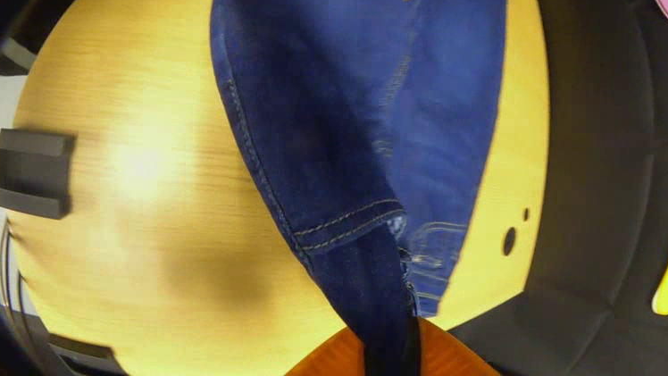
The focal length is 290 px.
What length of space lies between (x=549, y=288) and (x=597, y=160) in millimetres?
299

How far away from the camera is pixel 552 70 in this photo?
0.426m

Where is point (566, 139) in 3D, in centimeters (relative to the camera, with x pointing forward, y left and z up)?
(40.9, -43.9, 11.0)

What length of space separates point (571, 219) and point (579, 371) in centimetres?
36.1

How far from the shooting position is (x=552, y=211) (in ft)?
1.432

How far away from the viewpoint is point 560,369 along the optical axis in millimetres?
325

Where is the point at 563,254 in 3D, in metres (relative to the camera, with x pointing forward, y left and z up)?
(0.397, -0.423, -0.144)

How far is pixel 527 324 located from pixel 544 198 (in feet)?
1.036

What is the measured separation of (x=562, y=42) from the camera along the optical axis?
1.264ft

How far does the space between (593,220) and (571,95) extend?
0.923ft

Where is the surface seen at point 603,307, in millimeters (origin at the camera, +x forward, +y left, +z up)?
(287, -450, -243)

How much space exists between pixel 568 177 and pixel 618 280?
0.246 meters

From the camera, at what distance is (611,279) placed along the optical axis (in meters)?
0.287

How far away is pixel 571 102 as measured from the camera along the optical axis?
1.277ft

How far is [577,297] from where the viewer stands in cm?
34.6

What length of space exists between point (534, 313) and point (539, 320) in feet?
0.070

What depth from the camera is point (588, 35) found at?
12.42 inches

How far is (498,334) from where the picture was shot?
0.513m
